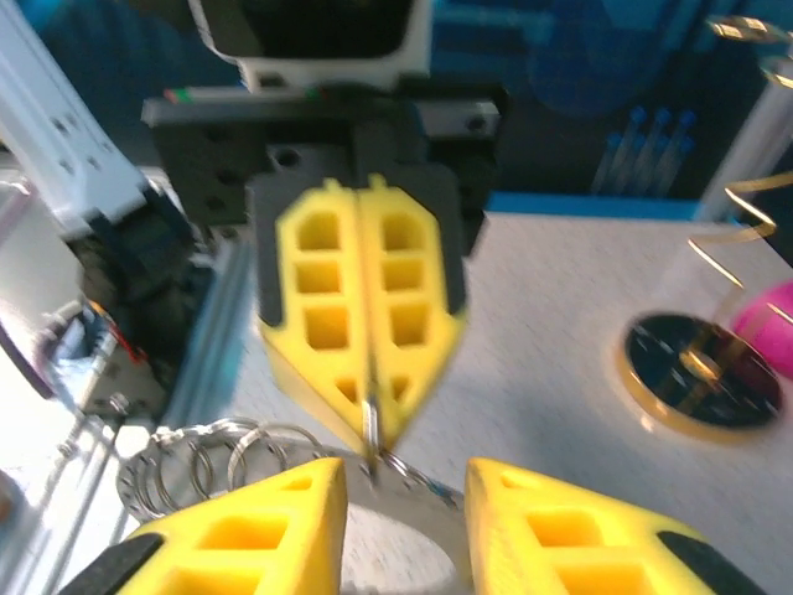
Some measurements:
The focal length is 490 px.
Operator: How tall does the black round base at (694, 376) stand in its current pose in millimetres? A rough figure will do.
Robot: As it sits, the black round base at (694, 376) is 23mm tall.
